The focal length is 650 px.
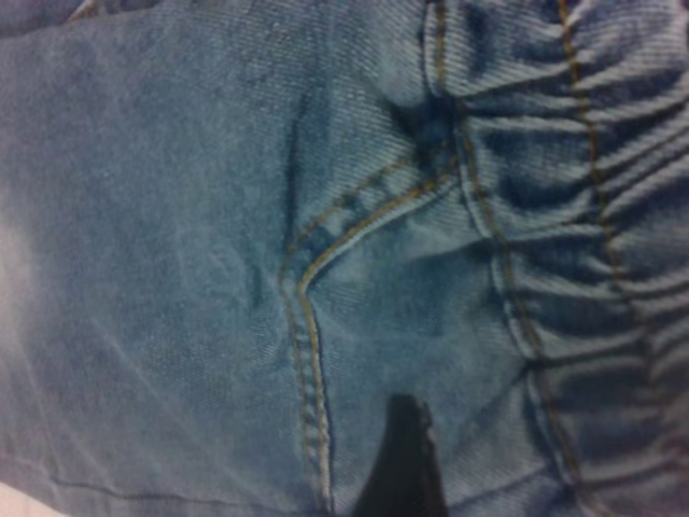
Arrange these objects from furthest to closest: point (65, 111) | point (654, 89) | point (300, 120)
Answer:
point (65, 111), point (300, 120), point (654, 89)

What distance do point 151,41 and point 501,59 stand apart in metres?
0.11

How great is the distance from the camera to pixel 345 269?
0.16 m

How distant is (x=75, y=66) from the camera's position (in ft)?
0.70

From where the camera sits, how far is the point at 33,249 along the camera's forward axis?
255 millimetres

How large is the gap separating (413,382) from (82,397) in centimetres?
15.8

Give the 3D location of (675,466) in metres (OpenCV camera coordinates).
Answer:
(0.063, 0.038, 0.123)

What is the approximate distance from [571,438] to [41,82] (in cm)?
20.0

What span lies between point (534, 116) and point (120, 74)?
0.13 metres

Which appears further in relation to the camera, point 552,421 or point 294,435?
point 294,435

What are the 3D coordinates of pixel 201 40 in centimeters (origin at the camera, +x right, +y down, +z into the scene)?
(-3.6, -5.9, 17.4)

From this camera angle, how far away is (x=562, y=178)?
124mm

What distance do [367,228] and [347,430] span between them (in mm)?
61

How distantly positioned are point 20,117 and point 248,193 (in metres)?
0.11

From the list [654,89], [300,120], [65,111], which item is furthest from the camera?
[65,111]

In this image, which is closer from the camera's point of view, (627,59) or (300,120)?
(627,59)

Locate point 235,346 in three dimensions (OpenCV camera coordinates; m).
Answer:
(-0.032, 0.025, 0.200)

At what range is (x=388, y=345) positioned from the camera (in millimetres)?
161

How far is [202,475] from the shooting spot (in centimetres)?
22.5

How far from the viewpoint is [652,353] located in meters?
0.12

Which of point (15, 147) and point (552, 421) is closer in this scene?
point (552, 421)

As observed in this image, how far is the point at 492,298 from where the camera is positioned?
138 millimetres

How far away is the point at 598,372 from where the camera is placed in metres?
0.13
